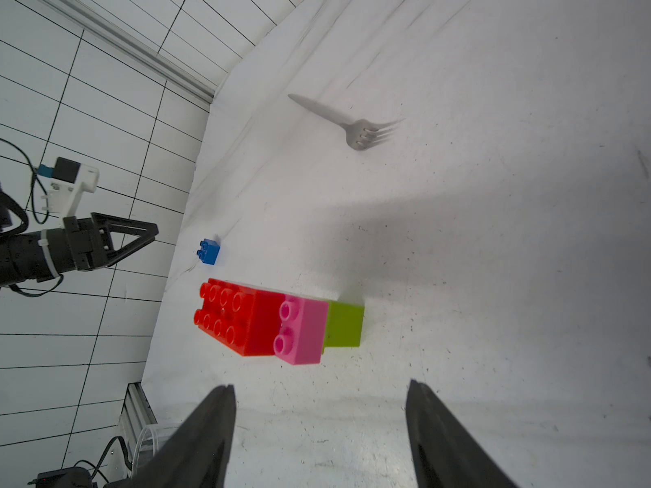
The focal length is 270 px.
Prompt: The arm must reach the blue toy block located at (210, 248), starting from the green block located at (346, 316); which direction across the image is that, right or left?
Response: left

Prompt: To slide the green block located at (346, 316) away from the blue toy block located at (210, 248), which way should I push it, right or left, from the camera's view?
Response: right

